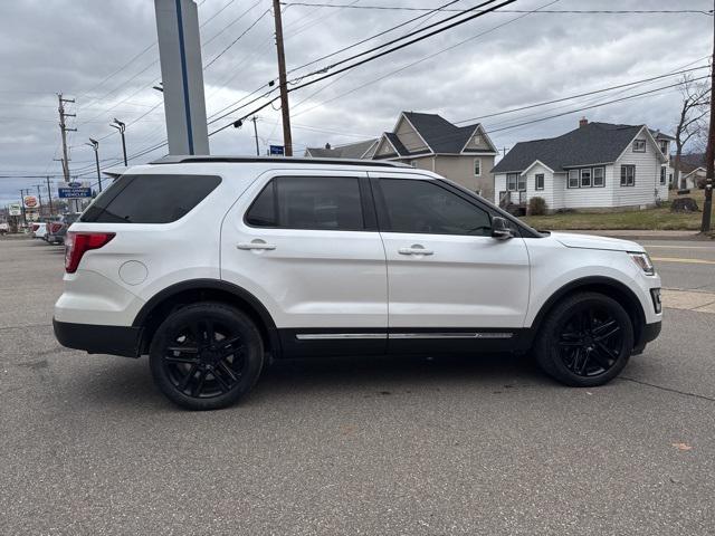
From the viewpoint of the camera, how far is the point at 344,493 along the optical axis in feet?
9.81

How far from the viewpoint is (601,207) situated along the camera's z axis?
37594 millimetres

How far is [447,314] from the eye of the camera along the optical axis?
4270mm

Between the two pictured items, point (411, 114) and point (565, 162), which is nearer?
point (565, 162)

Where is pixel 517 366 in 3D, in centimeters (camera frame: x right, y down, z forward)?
(150, 92, 510)

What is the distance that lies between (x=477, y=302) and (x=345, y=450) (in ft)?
5.24

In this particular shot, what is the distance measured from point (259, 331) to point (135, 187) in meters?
1.44

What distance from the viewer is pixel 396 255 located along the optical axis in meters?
4.17

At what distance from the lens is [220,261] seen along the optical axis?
157 inches

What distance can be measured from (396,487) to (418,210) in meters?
2.16

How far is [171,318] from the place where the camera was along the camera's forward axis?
3.98 meters

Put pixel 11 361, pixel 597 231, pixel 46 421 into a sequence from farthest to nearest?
1. pixel 597 231
2. pixel 11 361
3. pixel 46 421

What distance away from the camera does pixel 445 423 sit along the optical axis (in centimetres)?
385

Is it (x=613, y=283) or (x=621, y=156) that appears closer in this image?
(x=613, y=283)

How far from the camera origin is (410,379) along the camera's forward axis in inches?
189

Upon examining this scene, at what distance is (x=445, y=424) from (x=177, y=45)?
7227 mm

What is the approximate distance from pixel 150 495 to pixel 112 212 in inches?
82.7

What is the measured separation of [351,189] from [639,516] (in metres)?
2.88

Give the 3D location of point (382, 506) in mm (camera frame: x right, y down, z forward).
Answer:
(132, 1249, 2857)

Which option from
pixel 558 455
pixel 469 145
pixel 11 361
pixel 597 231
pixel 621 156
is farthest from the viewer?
pixel 469 145

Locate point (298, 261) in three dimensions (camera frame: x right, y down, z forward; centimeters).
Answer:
(-44, -5, 407)

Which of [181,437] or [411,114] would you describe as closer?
[181,437]

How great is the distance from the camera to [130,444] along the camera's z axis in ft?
11.8
